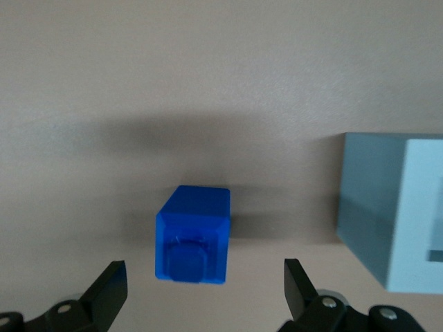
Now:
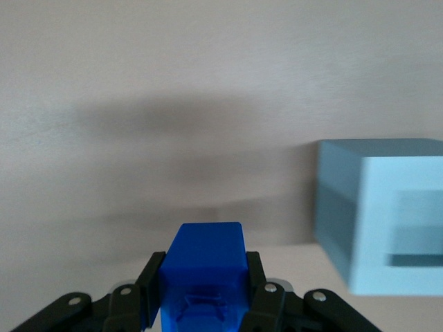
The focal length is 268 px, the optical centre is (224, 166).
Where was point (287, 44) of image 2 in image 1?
[312, 34]
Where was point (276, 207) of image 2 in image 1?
[297, 204]
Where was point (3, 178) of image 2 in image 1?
[11, 166]
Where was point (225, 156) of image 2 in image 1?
[246, 148]
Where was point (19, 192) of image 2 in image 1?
[26, 182]
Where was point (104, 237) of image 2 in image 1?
[113, 232]
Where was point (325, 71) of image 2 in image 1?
[351, 62]
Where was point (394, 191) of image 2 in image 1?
[436, 178]
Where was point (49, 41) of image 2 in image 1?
[69, 26]
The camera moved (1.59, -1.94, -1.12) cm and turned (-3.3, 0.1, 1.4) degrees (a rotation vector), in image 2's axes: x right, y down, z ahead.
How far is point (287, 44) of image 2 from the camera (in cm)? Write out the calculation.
Same point in image 1: (312, 34)
Lens distortion: small
Corrected for the turn = (312, 34) rotated by (3.3, -0.1, -1.4) degrees = (311, 12)
Parallax in y = 12 - 44 = -32 px
Pixels from centre = 12 - 166 = -154 px
Depth = (focal length * move down - pixels from centre * move ahead) / parallax = (268 * (-1.94) - (-154) * (-1.12)) / (-32) = (-519.92 - 172.48) / (-32) = -692.4 / (-32) = 21.6 cm
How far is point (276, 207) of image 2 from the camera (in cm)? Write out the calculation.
Same point in image 1: (297, 204)
Lens distortion: small
Corrected for the turn = (297, 204) rotated by (3.3, -0.1, -1.4) degrees = (297, 187)
Parallax in x = 297 - 276 = 21 px
Pixels from centre = 297 - 224 = 73 px
Depth = (focal length * move right - pixels from centre * move ahead) / parallax = (268 * 1.59 - 73 * (-1.12)) / 21 = (426.12 - (-81.76)) / 21 = 507.88 / 21 = 24.2 cm
